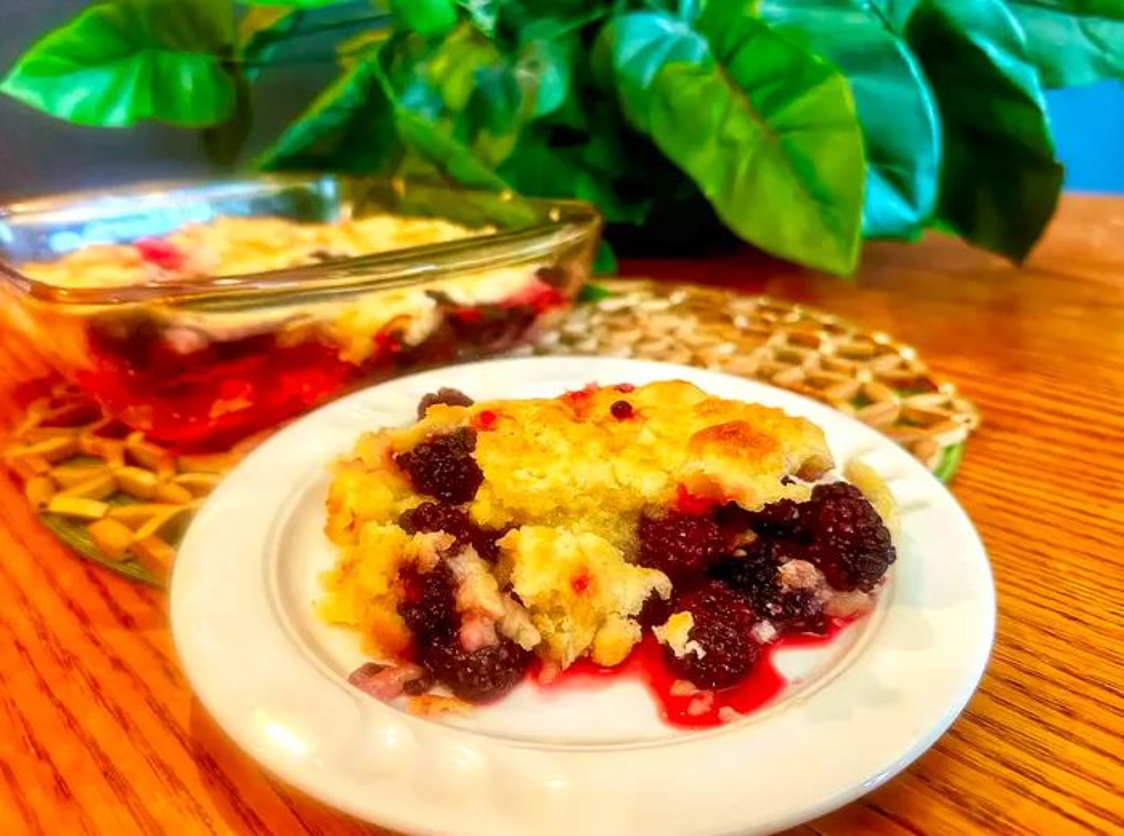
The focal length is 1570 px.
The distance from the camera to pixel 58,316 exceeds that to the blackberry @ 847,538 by 75 millimeters.
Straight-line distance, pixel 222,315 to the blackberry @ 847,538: 184 millimeters.
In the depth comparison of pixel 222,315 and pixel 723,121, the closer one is pixel 222,315.
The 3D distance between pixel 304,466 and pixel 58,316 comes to 86 millimeters.
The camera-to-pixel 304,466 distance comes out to 398 millimeters.
